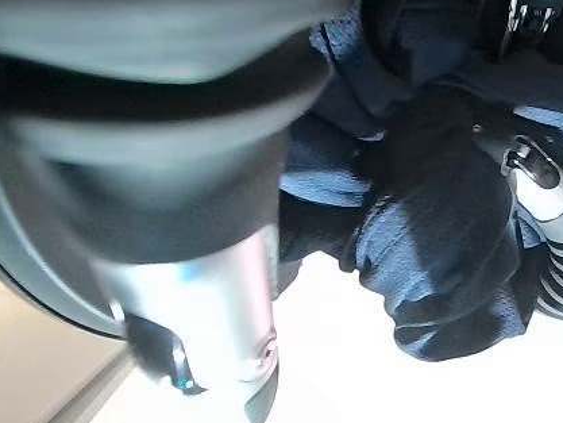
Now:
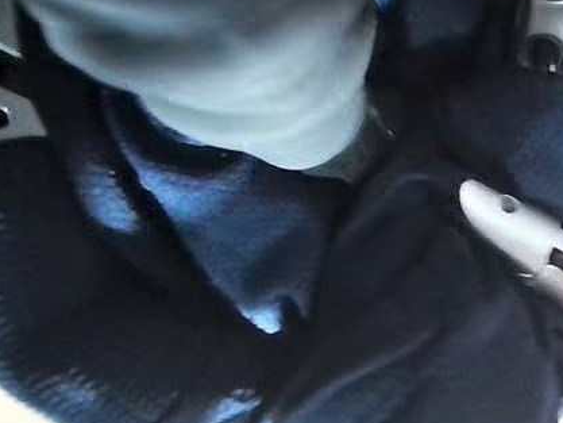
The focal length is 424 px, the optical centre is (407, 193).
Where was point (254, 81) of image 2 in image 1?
moved
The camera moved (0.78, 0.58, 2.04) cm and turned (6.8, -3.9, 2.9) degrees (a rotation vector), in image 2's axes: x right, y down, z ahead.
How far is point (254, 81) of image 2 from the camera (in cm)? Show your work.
In image 1: it moved, so can't triangulate
Depth by eye ≈ 7.1 cm
